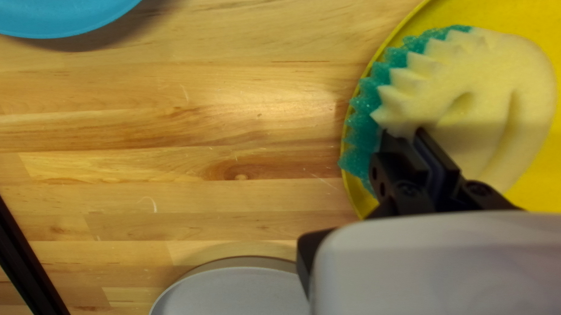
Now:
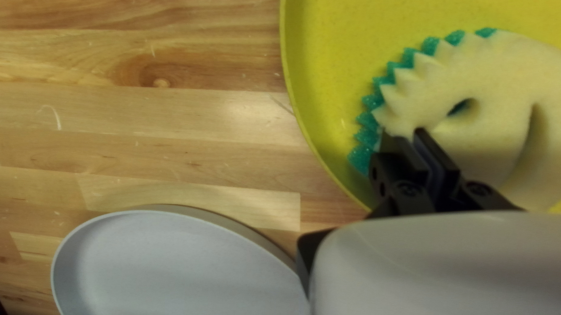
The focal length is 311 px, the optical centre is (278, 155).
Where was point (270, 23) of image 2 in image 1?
[324, 137]
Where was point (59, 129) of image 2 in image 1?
[155, 211]
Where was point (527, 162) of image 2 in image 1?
hidden
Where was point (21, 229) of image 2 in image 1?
[112, 285]
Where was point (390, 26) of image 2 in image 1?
hidden
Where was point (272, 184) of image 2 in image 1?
hidden
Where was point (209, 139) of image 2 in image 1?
[276, 210]
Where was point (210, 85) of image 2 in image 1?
[278, 176]
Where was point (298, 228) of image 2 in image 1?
hidden
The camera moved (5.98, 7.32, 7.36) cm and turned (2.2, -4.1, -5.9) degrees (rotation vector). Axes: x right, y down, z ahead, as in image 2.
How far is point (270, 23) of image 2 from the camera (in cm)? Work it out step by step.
Match in image 1: (324, 137)
Lens distortion: small
With the camera's turn undone = (324, 137) rotated by (-2.2, 4.1, 5.9) degrees = (348, 155)
Parallax in y = 155 - 23 = 132 px
Pixels from centre = 155 - 155 = 0 px
Depth = (focal length * move down - pixels from centre * move ahead) / parallax = (311 * 7.32 - 0 * 7.36) / 132 = (2276.52 - 0) / 132 = 2276.52 / 132 = 17.2 cm
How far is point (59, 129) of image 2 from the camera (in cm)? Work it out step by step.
Match in image 1: (155, 211)
Lens distortion: small
With the camera's turn undone = (155, 211) rotated by (-2.2, 4.1, 5.9) degrees = (174, 210)
Parallax in x = 174 - 59 = 115 px
Pixels from centre = 174 - 278 = -104 px
Depth = (focal length * move right - pixels from centre * move ahead) / parallax = (311 * 5.98 - (-104) * 7.36) / 115 = (1859.78 - (-765.44)) / 115 = 2625.22 / 115 = 22.8 cm
